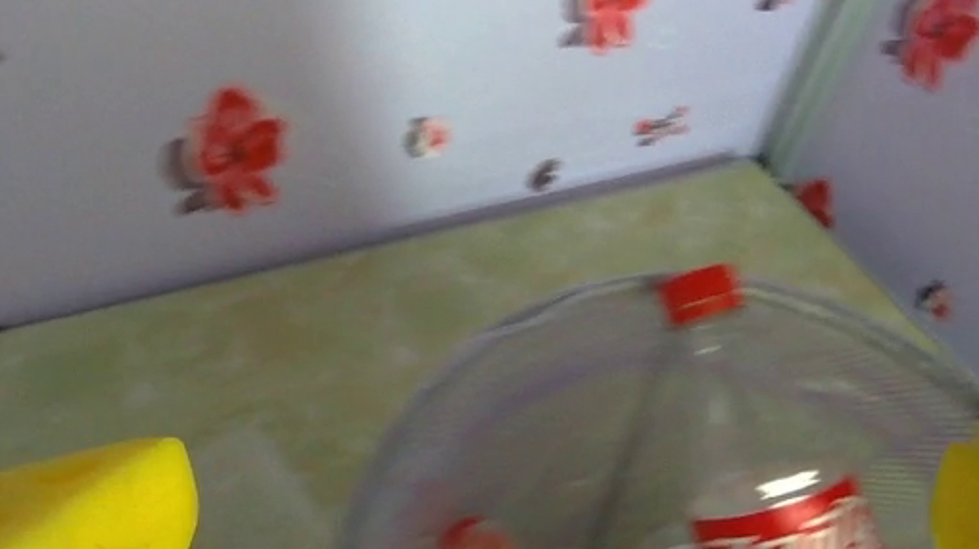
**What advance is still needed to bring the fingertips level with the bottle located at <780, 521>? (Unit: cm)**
roughly 9.5 cm

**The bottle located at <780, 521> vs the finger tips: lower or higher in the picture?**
lower

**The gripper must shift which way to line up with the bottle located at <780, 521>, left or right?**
right

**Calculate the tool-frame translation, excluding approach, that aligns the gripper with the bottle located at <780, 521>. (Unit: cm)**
7.1 cm to the right, 14.0 cm down

